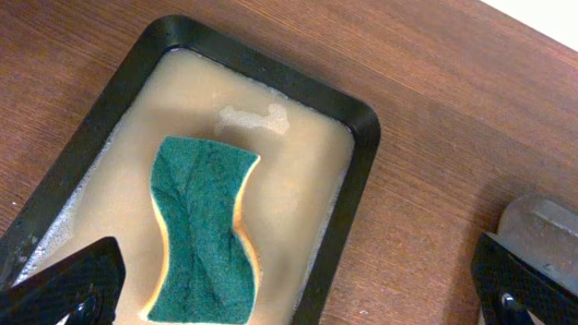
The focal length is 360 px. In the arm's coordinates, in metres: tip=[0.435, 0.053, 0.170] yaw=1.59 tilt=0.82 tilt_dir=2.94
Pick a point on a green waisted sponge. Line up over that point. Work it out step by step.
Green waisted sponge: pixel (210, 272)
Going straight down, the gripper lands at: (247, 253)
Gap right in the image ≈ -0.022 m
Gap up in the image ≈ -0.011 m
Image right, in the arm's axes = (cos(yaw), sin(yaw)) = (cos(1.59), sin(1.59)) = (-0.019, 1.000)
Image up, in the arm's axes = (-sin(yaw), cos(yaw)) = (-1.000, -0.019)
Move = gap right × image right + gap up × image up = -0.022 × (-0.019, 1.000) + (-0.011) × (-1.000, -0.019) = (0.011, -0.022) m
Goal = tip + move = (0.435, 0.053) + (0.011, -0.022) = (0.446, 0.031) m
Distance to move = √(0.011² + (-0.022)²) = 0.025 m
Lined up already (within 0.02 m)? 0.025 ≥ 0.02, so no
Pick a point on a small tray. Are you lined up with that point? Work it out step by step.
Small tray: pixel (174, 32)
Going straight down, the gripper lands at: (247, 253)
Gap right in the image ≈ -0.065 m
Gap up in the image ≈ 0.163 m
Image right, in the arm's axes = (cos(yaw), sin(yaw)) = (cos(1.59), sin(1.59)) = (-0.019, 1.000)
Image up, in the arm's axes = (-sin(yaw), cos(yaw)) = (-1.000, -0.019)
Move = gap right × image right + gap up × image up = -0.065 × (-0.019, 1.000) + 0.163 × (-1.000, -0.019) = (-0.162, -0.068) m
Goal = tip + move = (0.435, 0.053) + (-0.162, -0.068) = (0.273, -0.015) m
Distance to move = √((-0.162)² + (-0.068)²) = 0.176 m
Lined up (within 0.02 m)? 0.176 ≥ 0.02, so no
